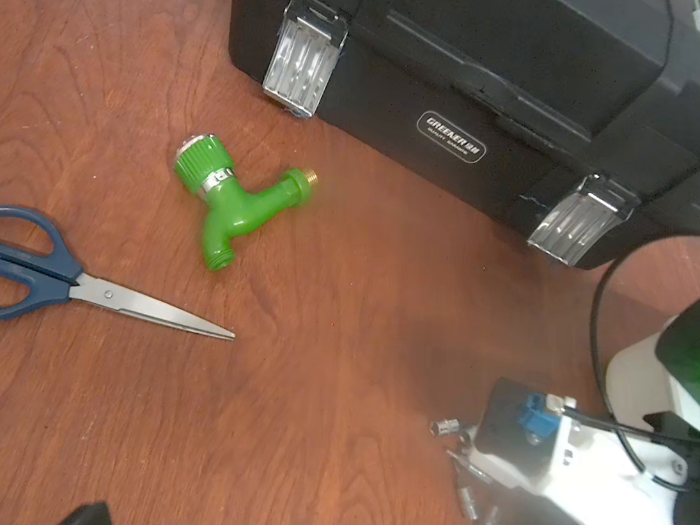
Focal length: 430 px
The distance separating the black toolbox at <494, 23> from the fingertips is thirty centimetres.
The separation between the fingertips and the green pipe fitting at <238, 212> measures twenty-two centimetres.
